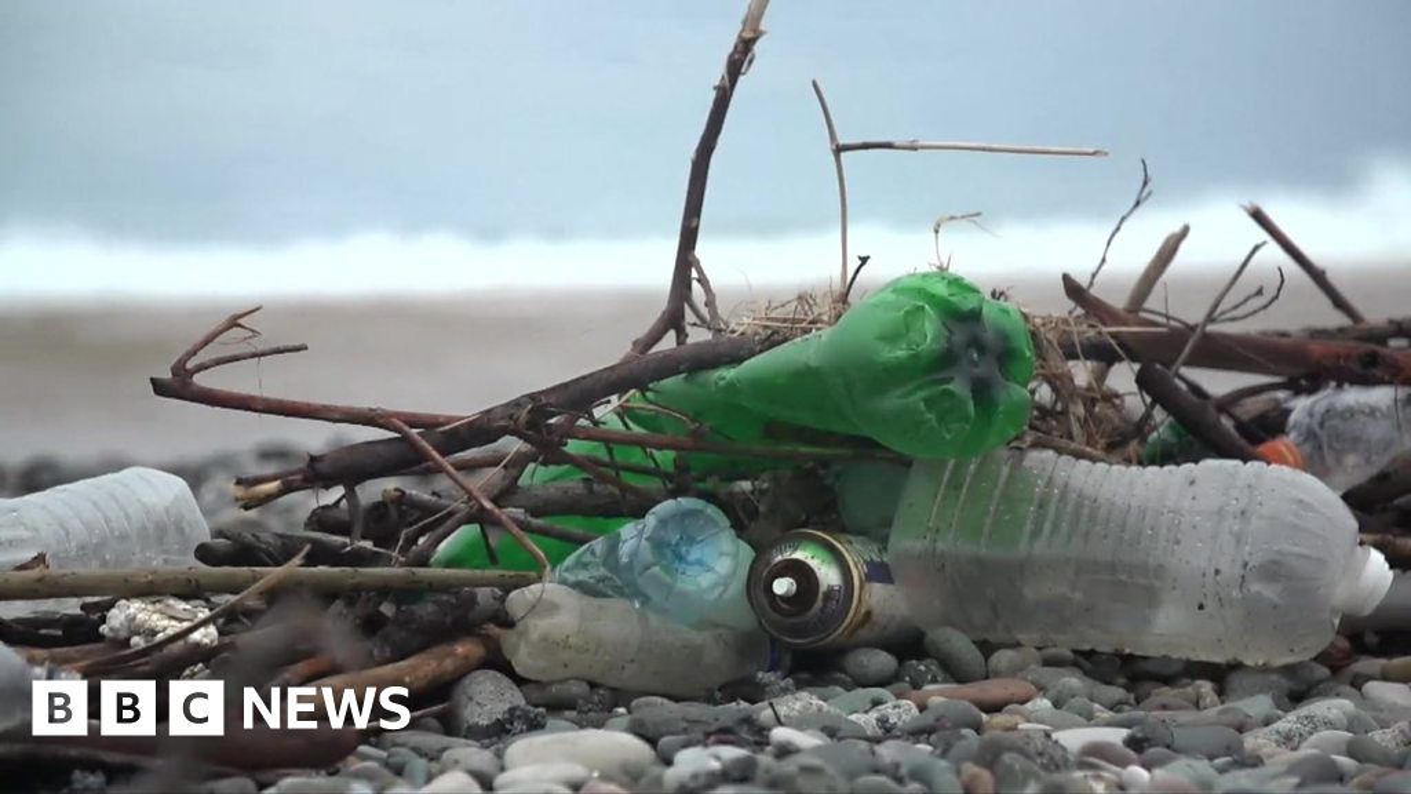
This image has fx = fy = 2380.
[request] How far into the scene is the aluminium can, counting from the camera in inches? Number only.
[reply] 44.7
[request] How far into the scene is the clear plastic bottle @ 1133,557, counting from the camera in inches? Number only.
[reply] 46.7
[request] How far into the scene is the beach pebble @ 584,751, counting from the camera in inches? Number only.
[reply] 36.6
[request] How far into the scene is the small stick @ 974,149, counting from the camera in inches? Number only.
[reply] 49.6
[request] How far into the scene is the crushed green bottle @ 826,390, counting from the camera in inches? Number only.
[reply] 45.6
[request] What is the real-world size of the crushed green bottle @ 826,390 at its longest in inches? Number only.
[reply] 11.8
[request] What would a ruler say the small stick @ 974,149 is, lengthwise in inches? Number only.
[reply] 5.6
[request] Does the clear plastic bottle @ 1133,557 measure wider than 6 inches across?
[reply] No
